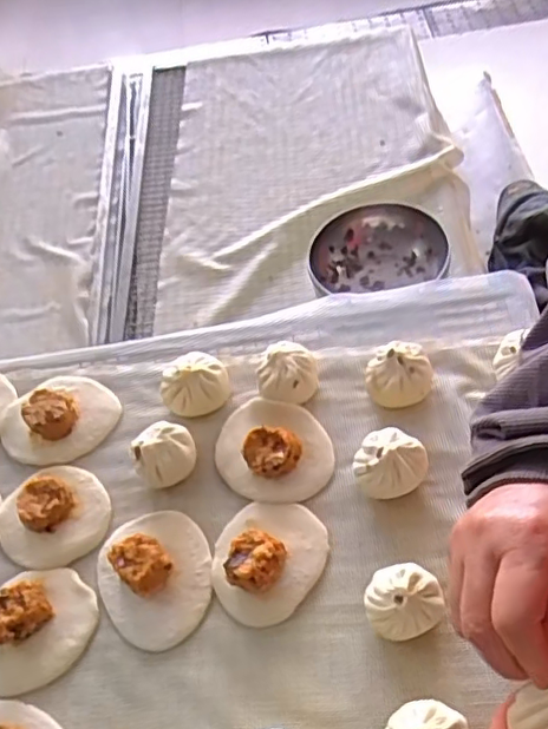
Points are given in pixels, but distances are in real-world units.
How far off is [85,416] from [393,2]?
7.873 feet

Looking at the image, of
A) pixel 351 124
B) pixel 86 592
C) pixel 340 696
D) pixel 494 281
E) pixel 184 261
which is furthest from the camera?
pixel 351 124

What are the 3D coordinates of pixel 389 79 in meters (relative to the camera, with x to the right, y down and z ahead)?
(0.157, -0.378, 0.936)

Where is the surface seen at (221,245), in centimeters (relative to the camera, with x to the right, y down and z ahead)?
(-6.1, -13.9, 83.4)

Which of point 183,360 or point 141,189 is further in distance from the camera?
point 141,189

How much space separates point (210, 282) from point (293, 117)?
0.30 metres

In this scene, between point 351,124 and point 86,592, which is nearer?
point 86,592

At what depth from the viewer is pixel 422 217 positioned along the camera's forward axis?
28.04 inches

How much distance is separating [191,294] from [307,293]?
13.3 cm

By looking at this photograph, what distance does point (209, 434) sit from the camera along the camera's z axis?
593mm

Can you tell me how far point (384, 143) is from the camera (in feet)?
2.88

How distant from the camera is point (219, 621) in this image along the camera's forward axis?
0.49 meters

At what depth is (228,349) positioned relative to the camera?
2.134 ft

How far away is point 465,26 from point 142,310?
2.14 m

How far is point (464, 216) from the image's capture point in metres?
0.81

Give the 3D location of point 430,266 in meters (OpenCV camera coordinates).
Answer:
(0.167, -0.103, 0.718)

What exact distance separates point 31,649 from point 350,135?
709mm

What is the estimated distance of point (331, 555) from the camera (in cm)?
50.1

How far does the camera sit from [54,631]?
0.50 meters

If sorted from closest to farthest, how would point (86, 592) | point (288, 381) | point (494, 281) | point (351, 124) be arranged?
1. point (86, 592)
2. point (288, 381)
3. point (494, 281)
4. point (351, 124)

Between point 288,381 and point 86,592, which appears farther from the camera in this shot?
point 288,381

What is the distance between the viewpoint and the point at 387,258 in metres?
0.75

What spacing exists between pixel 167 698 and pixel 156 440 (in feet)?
0.64
